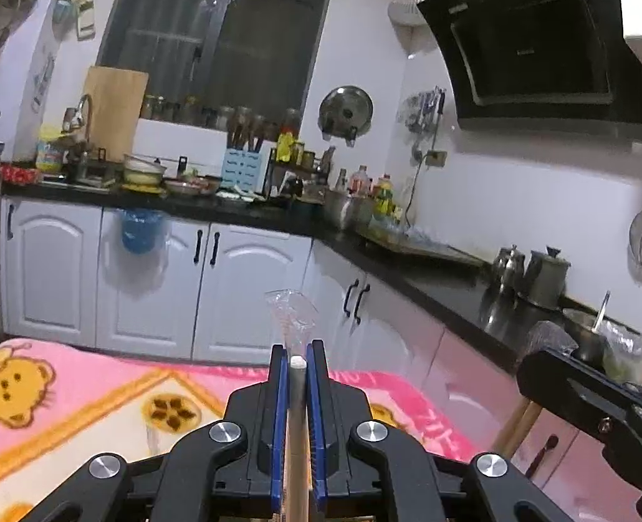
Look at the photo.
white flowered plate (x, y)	Not visible
